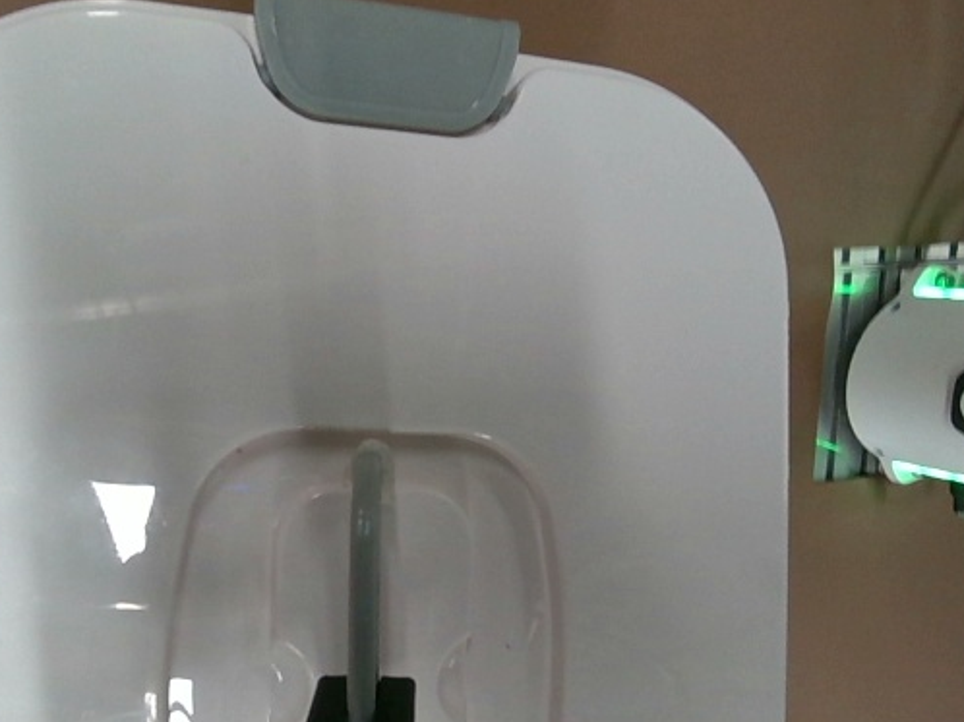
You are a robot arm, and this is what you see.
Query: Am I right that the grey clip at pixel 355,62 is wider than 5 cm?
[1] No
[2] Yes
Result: 1
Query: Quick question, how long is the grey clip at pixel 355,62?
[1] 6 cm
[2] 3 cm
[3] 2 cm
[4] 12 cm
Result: 1
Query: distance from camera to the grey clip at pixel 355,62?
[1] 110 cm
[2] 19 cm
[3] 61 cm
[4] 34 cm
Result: 2
